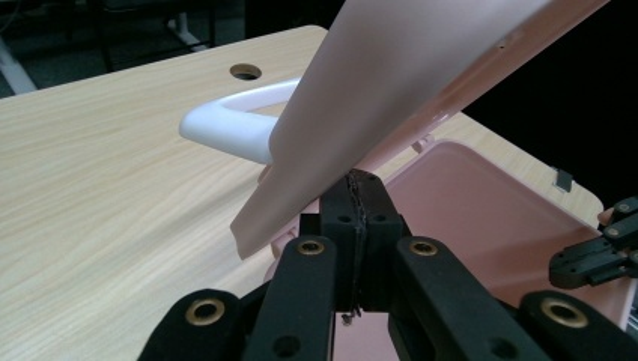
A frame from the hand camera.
The estimated depth of pixel <310, 248> from the camera is 7.4 centimeters.
The estimated depth of pixel <95, 166> from the camera is 34.2 centimeters.
The estimated depth of pixel <391, 292> from the camera is 8.1 centimeters.
The estimated depth of pixel <59, 211> from the camera is 30.1 centimeters.
